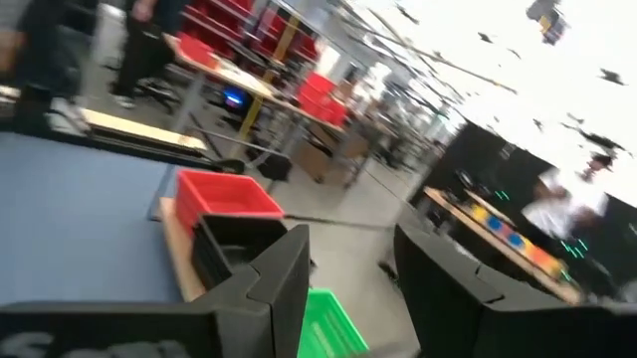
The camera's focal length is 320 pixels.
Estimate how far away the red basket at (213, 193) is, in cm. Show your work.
Physical size ≈ 14.6 cm
Edge pixels: (176, 204), (263, 189)
Size in pixels = √((263 − 176)² + (204 − 189)²) = 88 px
Depth = focal length × physical size ÷ size in pixels = 320 × 14.6 ÷ 88 = 53.1 cm
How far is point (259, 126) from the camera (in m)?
3.60
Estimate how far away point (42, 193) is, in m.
0.45
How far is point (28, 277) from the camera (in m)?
0.35
